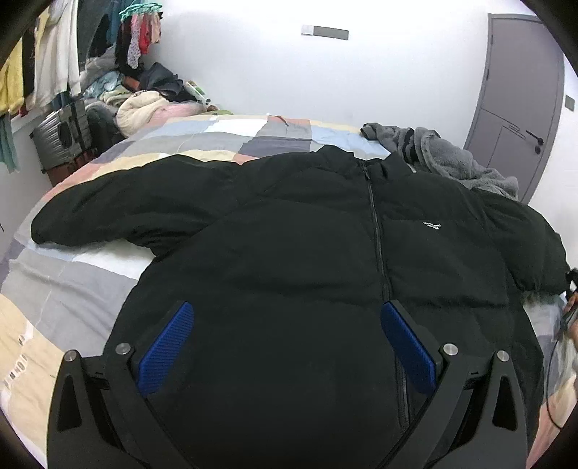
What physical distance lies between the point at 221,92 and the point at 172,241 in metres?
1.682

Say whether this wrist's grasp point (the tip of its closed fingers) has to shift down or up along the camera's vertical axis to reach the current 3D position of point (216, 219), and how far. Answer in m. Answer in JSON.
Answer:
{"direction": "up", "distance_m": 0.059}

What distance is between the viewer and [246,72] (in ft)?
4.292

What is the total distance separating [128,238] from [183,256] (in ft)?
0.307

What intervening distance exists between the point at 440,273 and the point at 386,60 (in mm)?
1667

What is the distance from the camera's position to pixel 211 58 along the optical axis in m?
1.217

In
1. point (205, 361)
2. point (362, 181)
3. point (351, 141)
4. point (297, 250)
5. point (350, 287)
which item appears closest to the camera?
point (205, 361)

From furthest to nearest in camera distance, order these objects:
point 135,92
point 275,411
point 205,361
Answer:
point 135,92, point 205,361, point 275,411

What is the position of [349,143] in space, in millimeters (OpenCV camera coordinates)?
(194, -291, 623)

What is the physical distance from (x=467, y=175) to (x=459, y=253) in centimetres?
35.4

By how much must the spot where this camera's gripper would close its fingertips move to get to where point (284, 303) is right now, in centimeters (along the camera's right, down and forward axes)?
(-0.2, 2.5, 6.7)

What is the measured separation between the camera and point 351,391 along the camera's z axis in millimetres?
133

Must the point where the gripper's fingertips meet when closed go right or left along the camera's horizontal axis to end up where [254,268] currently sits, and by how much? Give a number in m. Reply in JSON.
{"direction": "left", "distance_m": 0.033}

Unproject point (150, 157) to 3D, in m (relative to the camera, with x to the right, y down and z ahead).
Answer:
(-0.366, -0.216, 0.489)

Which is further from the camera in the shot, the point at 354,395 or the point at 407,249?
the point at 407,249

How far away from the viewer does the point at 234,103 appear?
1488mm

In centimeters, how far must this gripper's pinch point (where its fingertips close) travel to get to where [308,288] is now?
8.6

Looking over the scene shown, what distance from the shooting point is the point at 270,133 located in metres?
0.629

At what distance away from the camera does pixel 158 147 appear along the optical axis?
1.772 feet

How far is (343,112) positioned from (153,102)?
4.591ft

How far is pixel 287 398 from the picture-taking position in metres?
0.129

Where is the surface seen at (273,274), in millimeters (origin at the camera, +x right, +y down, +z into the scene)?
(-13, 37, 222)

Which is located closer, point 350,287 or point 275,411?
point 275,411

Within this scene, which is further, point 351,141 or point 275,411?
point 351,141

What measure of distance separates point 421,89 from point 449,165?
1324mm

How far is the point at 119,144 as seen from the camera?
0.614 meters

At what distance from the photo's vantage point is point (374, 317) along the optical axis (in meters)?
0.190
